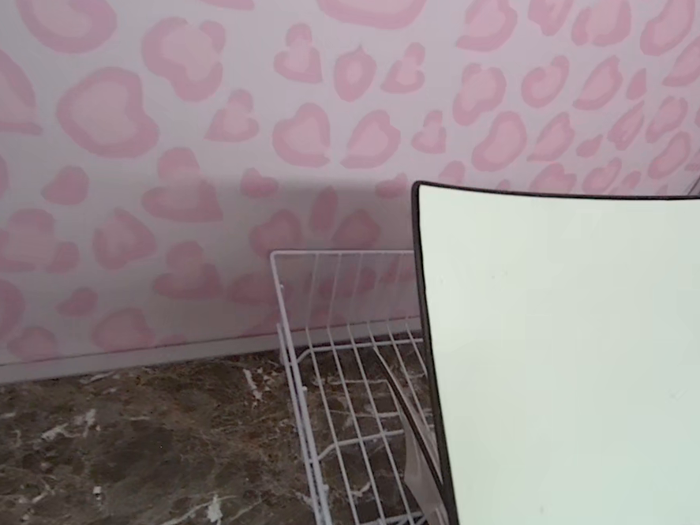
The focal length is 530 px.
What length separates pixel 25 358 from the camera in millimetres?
563

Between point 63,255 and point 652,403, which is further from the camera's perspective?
point 63,255

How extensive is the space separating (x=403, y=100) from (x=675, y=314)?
13.29 inches

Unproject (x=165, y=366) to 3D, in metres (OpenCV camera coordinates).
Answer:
(-0.186, 0.100, 0.574)

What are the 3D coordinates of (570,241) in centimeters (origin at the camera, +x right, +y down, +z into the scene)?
(11.2, -1.0, 25.6)

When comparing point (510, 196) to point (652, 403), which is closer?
point (652, 403)

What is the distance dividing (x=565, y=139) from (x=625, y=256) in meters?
0.41

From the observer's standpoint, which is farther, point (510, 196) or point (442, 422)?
point (510, 196)

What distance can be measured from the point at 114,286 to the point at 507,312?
429 millimetres

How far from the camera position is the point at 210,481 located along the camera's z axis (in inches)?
19.59

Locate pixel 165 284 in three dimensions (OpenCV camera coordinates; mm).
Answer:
(-182, 20, 561)

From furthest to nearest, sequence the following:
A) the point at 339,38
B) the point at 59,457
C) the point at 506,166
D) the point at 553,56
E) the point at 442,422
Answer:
the point at 506,166 → the point at 553,56 → the point at 59,457 → the point at 339,38 → the point at 442,422

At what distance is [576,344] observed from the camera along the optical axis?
23.2cm

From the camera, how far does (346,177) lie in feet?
1.81

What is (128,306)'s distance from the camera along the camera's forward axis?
0.56m

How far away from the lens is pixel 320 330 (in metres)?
0.66

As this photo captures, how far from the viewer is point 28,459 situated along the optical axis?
0.48 metres

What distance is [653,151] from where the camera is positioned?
685 mm

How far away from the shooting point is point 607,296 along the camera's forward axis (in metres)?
0.24

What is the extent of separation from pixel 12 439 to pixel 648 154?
2.538 ft

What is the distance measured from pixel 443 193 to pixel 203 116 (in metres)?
0.28

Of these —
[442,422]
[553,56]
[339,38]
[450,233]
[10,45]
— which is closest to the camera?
[442,422]

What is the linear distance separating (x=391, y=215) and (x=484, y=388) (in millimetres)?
400
